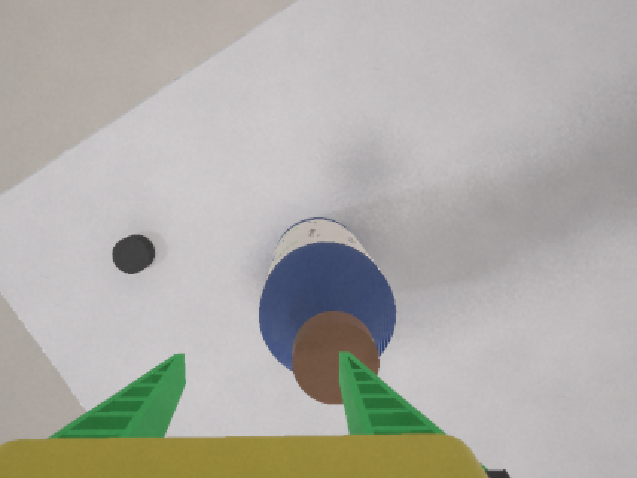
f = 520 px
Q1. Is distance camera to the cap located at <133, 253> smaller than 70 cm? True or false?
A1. true

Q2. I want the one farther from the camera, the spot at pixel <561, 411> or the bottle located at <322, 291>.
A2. the spot at pixel <561, 411>

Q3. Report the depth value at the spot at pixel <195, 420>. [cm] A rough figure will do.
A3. 38 cm

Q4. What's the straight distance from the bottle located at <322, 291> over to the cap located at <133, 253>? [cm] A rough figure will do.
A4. 19 cm

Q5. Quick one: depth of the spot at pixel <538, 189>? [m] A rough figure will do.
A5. 0.36 m

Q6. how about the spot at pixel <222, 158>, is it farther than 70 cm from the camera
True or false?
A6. false

